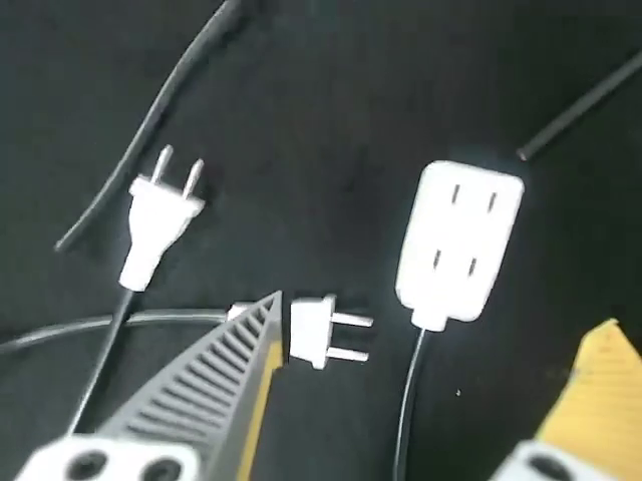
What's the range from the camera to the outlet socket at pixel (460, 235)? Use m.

Approximately 0.15 m

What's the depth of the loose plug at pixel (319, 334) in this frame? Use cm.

Approximately 16 cm

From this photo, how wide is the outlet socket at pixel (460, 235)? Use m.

Approximately 0.03 m

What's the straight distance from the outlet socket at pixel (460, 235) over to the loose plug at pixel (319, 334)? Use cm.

Approximately 6 cm

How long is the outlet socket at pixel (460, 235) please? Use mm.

Approximately 57 mm

